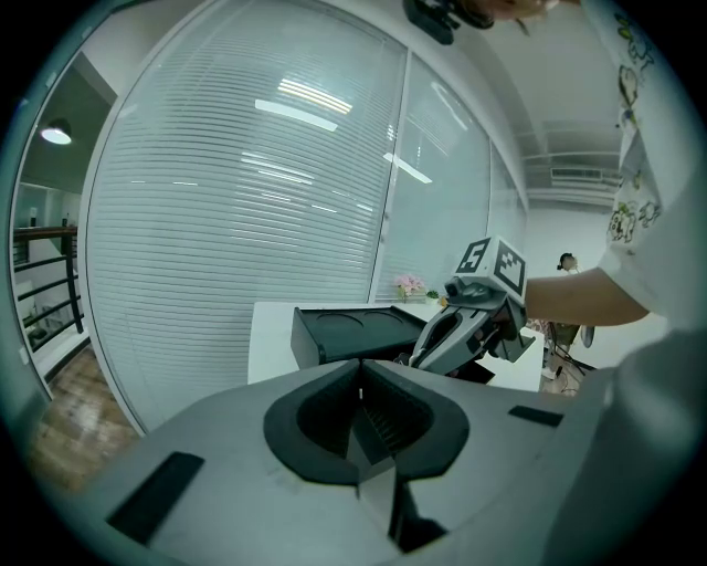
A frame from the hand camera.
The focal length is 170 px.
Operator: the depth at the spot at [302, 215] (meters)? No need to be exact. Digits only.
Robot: 0.50
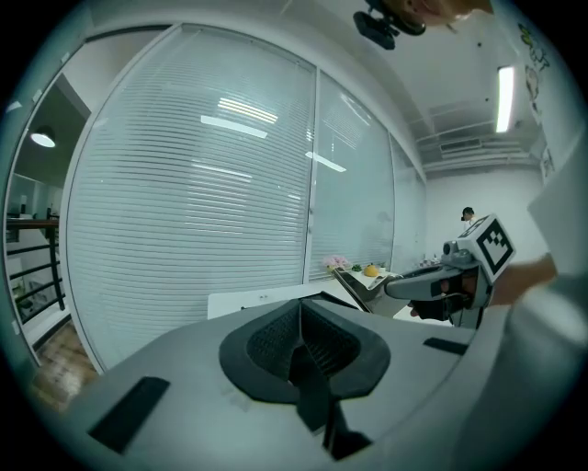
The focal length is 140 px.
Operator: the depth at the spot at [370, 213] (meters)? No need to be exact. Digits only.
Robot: 0.95
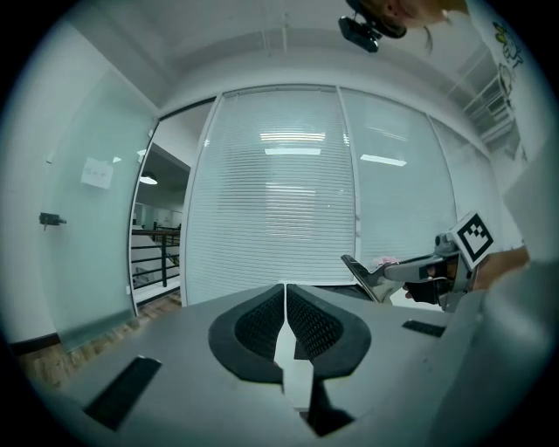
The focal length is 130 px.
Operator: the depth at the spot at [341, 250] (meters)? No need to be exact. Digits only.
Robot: 0.69
